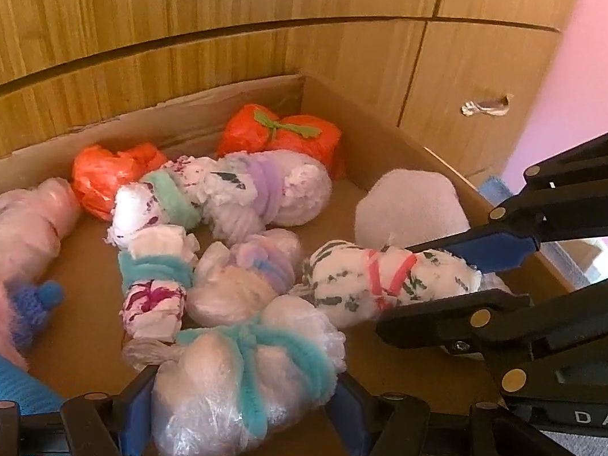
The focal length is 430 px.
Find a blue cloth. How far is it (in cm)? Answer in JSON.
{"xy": [149, 267], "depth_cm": 19.5}
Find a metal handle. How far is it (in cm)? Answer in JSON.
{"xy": [494, 107], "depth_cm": 51.5}
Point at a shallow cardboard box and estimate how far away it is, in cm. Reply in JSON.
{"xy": [76, 357], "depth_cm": 18.9}
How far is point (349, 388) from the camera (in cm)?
11.9
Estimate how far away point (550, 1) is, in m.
0.399
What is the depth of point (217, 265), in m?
0.196
